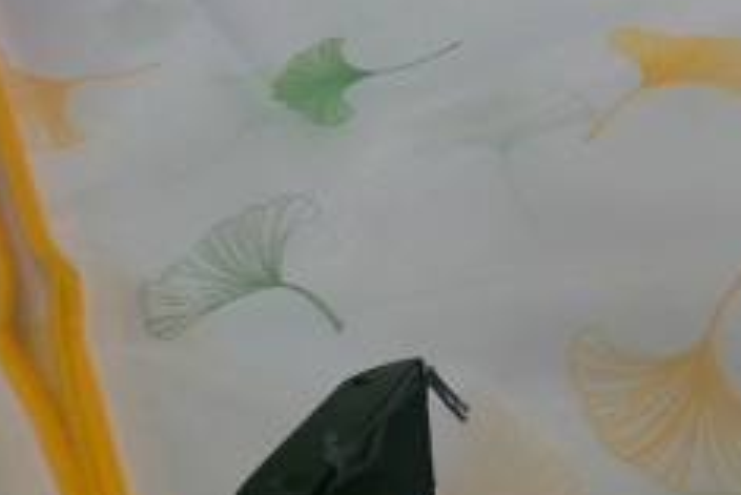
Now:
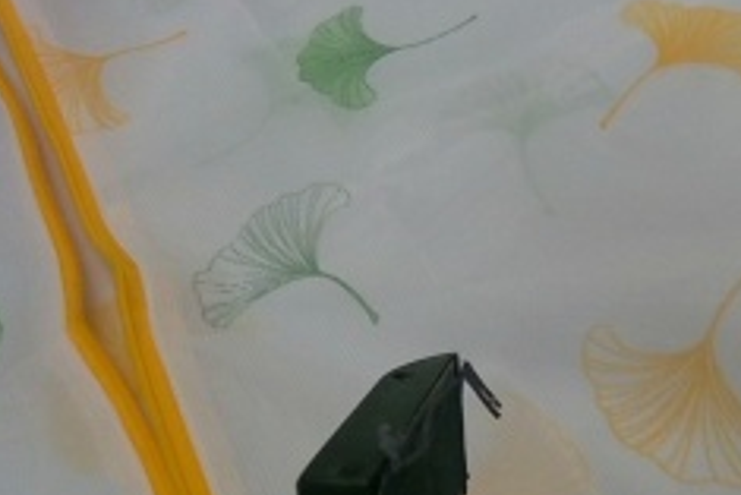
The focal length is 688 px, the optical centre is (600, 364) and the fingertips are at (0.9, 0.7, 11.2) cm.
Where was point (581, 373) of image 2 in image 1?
[567, 380]
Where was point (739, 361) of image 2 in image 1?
out of view
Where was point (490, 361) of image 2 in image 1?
[465, 368]
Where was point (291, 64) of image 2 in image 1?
[266, 87]
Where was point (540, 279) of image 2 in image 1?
[522, 284]
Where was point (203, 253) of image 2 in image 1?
[155, 267]
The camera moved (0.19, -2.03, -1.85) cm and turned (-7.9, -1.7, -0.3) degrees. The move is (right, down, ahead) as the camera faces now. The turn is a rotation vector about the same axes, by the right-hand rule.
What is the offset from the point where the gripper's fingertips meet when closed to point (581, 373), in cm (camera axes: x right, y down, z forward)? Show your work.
Match in image 1: (567, 380)
Lens distortion: small
With the camera's turn undone = (567, 380) rotated by (7.9, 1.7, 0.3) degrees = (587, 285)
Parallax in y = 285 - 373 = -88 px
Pixels from centre = 285 - 364 = -79 px
Depth = (focal length × move down - pixels from centre × move ahead) / parallax = (688 × (-2.03) - (-79) × (-1.85)) / (-88) = (-1396.64 - 146.15) / (-88) = -1542.79 / (-88) = 17.5 cm
Right of the camera = (x - centre x) × depth / focal length = (581 - 600) × 17.5 / 688 = -0.5 cm
Down from the camera = (y - centre y) × depth / focal length = (373 - 364) × 17.5 / 688 = 0.2 cm
From the fingertips = (right, down, depth) - fingertips = (-0.5, 0.2, 17.5) - (0.9, 0.7, 11.2) = (-1.4, -0.5, 6.3) cm
Is that point where the fingertips would close? no
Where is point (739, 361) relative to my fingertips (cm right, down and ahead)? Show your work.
Match in image 1: out of view, so can't triangulate
Depth ≈ 17.0 cm
Right of the camera = (x - centre x) × depth / focal length = (739 - 600) × 17.0 / 688 = 3.4 cm
Down from the camera = (y - centre y) × depth / focal length = (361 - 364) × 17.0 / 688 = -0.1 cm
From the fingertips = (right, down, depth) - fingertips = (3.4, -0.1, 17.0) - (0.9, 0.7, 11.2) = (2.5, -0.8, 5.8) cm
Is that point where the fingertips would close? no
